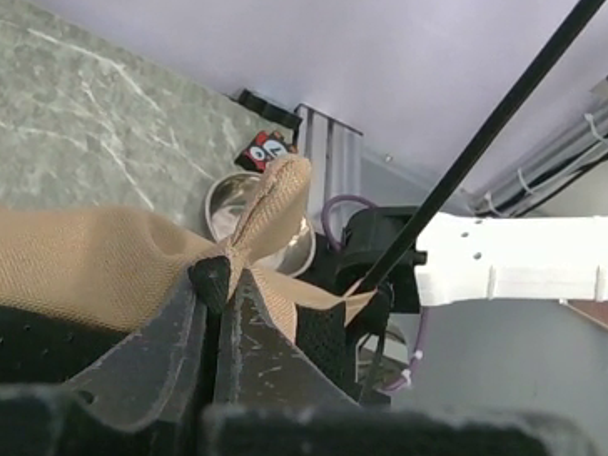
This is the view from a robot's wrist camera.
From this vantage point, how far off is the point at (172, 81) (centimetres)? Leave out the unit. 70.8
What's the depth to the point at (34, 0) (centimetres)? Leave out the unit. 68.8
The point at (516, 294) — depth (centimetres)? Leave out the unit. 50.5
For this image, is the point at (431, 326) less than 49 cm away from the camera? No
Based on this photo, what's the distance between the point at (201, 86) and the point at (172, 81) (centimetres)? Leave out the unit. 3.6
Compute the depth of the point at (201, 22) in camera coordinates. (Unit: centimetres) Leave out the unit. 70.9
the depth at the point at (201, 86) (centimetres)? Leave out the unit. 73.1
